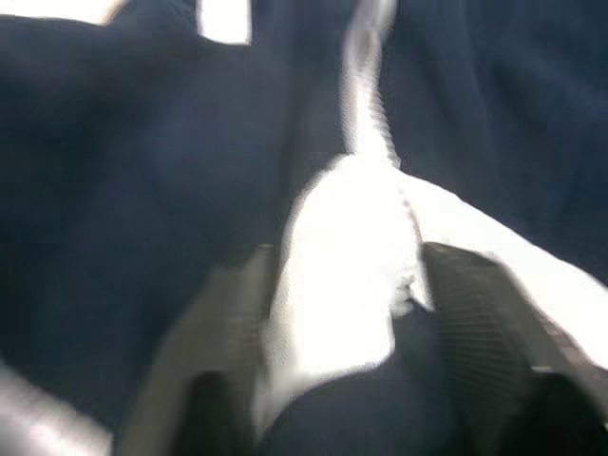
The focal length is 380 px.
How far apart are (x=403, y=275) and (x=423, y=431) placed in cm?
3.7

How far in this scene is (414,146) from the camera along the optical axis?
0.124 metres

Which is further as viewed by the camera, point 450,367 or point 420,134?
point 420,134

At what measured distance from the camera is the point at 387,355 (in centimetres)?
8.6

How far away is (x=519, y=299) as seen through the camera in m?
0.070

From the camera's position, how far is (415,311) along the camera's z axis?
0.308 ft

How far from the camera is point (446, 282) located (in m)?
0.089

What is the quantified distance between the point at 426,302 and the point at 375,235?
22 mm

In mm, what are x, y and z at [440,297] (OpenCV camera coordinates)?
(33, 17, 92)

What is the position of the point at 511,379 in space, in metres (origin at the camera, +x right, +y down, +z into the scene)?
(0.036, 0.026, 0.065)

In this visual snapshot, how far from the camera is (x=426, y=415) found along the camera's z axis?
0.078m

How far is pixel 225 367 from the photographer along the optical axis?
0.061m

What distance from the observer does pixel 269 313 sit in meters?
0.087

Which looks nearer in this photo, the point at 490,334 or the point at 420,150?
the point at 490,334

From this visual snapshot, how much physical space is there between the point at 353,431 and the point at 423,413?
0.053 feet

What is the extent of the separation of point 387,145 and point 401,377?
0.234 ft

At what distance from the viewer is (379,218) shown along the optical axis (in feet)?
0.341

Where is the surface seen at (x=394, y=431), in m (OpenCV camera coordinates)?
(0.018, 0.041, 0.075)

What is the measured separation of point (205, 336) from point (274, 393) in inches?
0.86
